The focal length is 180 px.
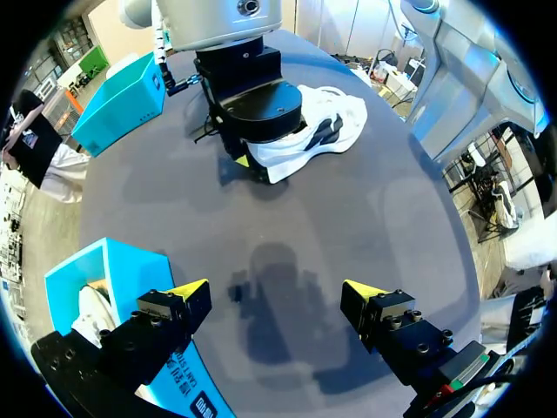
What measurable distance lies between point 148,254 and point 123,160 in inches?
12.75

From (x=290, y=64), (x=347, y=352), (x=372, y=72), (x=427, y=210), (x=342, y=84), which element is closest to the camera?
(x=347, y=352)

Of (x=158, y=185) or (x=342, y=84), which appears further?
(x=342, y=84)

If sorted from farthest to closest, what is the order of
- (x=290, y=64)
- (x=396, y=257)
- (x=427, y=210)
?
(x=290, y=64), (x=427, y=210), (x=396, y=257)

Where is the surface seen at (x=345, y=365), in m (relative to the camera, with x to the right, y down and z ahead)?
(0.112, 0.250, 0.210)

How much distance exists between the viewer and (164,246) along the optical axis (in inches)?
10.92

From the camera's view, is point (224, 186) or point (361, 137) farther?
point (361, 137)

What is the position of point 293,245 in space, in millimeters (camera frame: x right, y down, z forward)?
(26, 49, 280)

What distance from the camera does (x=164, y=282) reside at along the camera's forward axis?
22.9 centimetres

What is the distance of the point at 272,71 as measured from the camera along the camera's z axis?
0.14 metres

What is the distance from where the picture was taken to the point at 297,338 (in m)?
0.23

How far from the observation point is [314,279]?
0.858 ft

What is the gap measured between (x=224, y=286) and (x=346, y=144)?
0.34 metres

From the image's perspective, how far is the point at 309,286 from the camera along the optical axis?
25.8cm

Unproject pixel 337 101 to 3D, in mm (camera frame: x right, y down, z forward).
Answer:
(110, -205, 279)

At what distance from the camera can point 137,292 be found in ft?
0.53

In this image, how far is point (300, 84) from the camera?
0.42 m

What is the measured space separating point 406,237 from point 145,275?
1.409 feet

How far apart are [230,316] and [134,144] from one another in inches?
18.92

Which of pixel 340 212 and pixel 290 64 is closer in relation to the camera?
pixel 340 212

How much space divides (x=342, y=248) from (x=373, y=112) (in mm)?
376

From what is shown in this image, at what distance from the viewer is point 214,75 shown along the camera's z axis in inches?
4.96

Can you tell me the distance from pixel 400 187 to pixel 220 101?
1.164 ft
